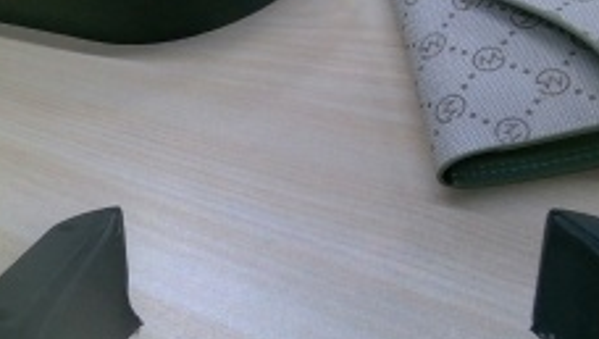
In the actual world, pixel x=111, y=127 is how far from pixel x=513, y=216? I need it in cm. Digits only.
13.9
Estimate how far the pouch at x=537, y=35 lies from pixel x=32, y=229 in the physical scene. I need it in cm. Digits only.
16.7
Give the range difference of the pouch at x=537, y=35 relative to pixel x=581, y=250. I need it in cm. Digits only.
7.8
